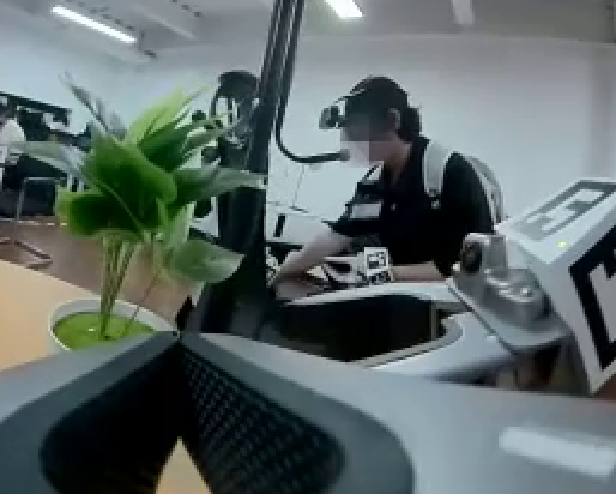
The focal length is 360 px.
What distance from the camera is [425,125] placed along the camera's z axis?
338.3cm

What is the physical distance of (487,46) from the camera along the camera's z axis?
3.084 meters

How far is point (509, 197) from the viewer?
320.8 cm

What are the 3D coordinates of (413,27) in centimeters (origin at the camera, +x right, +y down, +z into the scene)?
(115.7, -204.2, 327.3)

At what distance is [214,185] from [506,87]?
363.5cm

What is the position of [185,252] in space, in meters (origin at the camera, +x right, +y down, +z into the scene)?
(-0.100, 0.008, 0.295)

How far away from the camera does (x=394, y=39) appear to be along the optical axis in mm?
3358

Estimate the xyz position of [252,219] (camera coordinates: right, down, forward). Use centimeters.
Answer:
(-8.7, -4.3, 59.0)

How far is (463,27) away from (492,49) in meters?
0.334

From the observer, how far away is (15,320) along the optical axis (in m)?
0.362

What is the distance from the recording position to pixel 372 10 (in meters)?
3.372

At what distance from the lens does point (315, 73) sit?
365.1 cm

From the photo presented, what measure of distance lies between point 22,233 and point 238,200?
10.161 ft

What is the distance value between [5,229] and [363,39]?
3.991 metres

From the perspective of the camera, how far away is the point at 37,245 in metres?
2.485

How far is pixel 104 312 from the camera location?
269 millimetres
